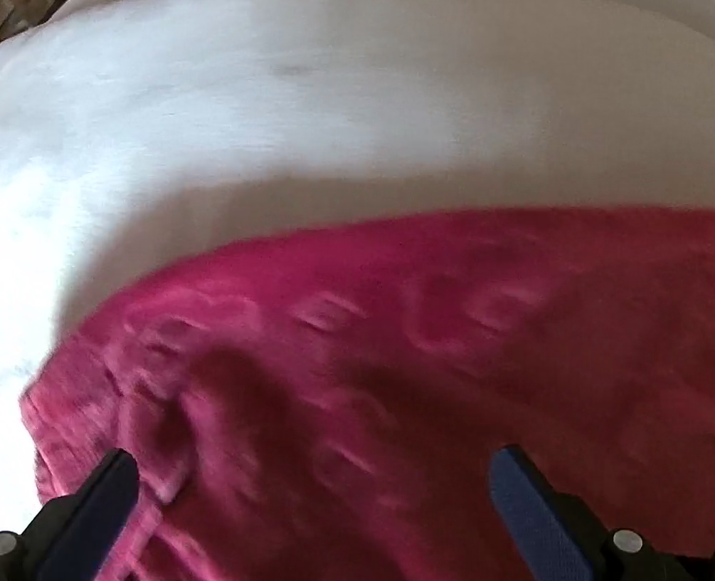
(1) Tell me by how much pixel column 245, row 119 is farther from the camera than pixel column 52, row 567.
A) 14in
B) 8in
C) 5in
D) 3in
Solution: B)
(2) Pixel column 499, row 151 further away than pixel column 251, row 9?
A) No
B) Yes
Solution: A)
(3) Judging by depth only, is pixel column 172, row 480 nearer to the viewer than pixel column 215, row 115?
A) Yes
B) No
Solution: A)
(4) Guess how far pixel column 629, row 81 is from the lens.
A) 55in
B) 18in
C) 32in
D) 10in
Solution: D)
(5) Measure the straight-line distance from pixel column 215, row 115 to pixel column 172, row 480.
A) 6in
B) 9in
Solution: B)
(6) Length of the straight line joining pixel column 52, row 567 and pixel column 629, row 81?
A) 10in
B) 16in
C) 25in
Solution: B)
